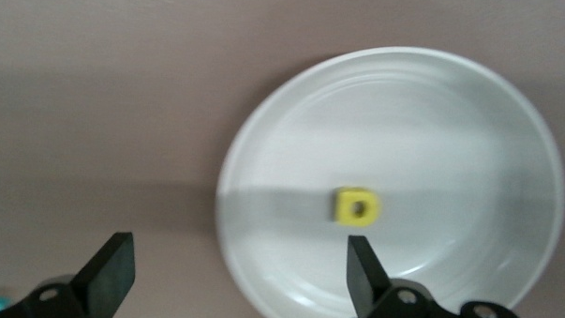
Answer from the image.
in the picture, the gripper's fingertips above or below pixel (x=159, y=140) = below
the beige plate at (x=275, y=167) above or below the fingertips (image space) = above
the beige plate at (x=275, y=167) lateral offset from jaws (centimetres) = 1.6 right
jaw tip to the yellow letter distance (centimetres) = 9.6
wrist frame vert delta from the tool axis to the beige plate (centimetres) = 1.7 up
